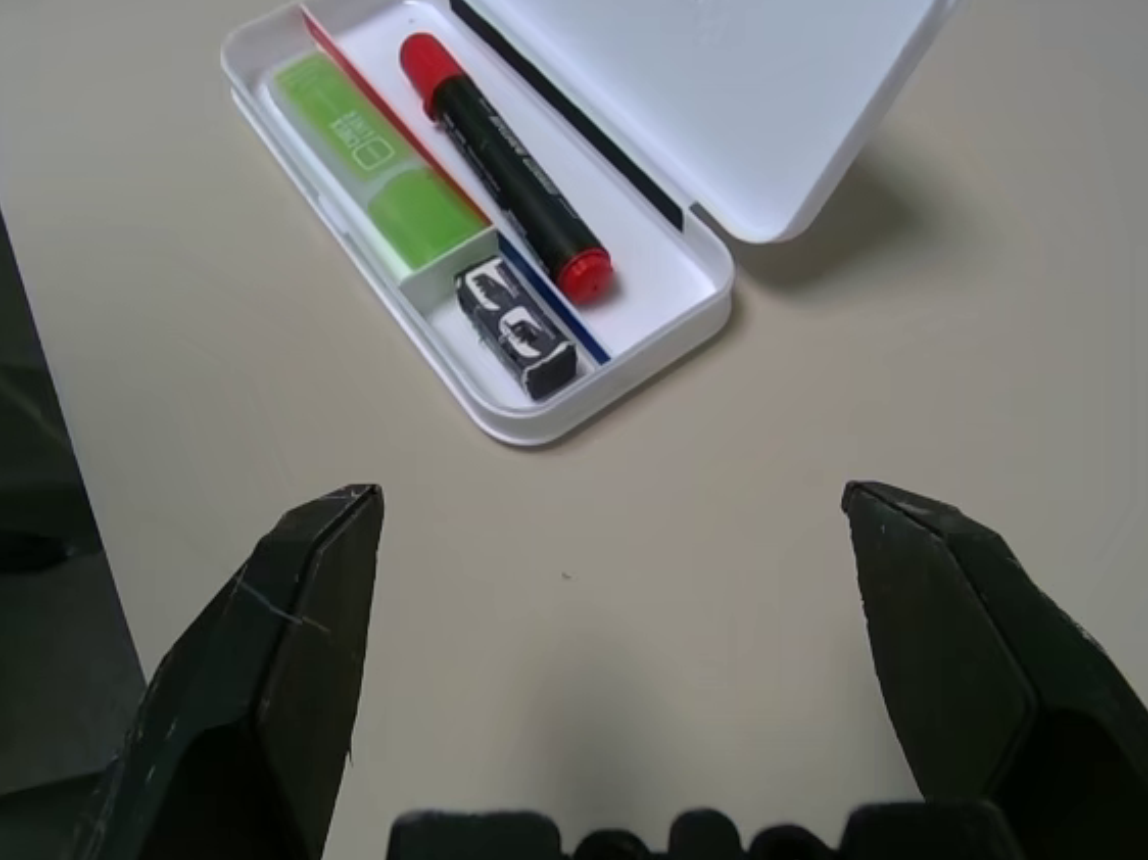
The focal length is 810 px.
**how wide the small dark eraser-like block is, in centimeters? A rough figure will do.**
2 centimetres

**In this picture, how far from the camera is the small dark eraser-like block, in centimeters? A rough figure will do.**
23 centimetres

